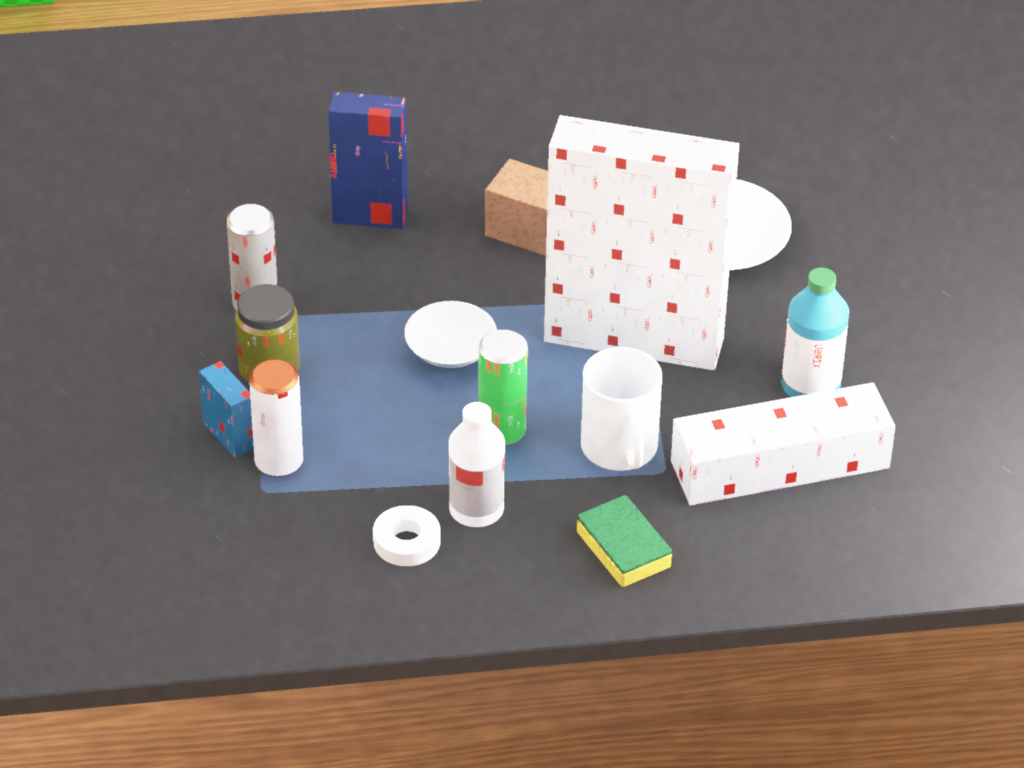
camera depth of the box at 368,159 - 3.7 m
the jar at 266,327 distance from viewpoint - 3.5 m
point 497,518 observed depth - 3.4 m
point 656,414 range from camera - 3.4 m
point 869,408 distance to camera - 3.4 m
